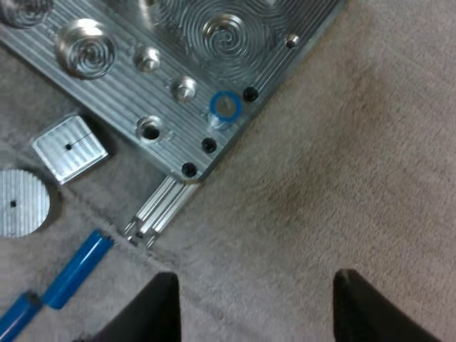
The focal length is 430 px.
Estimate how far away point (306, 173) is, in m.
0.360
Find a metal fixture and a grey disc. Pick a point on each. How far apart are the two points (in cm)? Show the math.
Metal fixture: pixel (68, 147), depth ≈ 31.2 cm
Grey disc: pixel (24, 195), depth ≈ 31.1 cm
Offset across the image ≈ 4.6 cm
Depth offset = 31.2 - 31.1 = 0.1 cm
Distance = sqrt(offset across the image^2 + depth offset^2) = sqrt(4.6^2 + 0.1^2) = 4.6 cm
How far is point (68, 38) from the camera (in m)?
0.285
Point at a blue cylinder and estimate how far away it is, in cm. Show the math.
Location: (92, 251)
Edges: (49, 306), (104, 236)
Span in the image = sqrt((104 - 49)^2 + (306 - 236)^2) = 89 px
Actual span ≈ 6.4 cm
Distance = focal length * actual span / span in the image = 430 * 6.4 / 89 = 30.9 cm
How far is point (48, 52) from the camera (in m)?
0.283
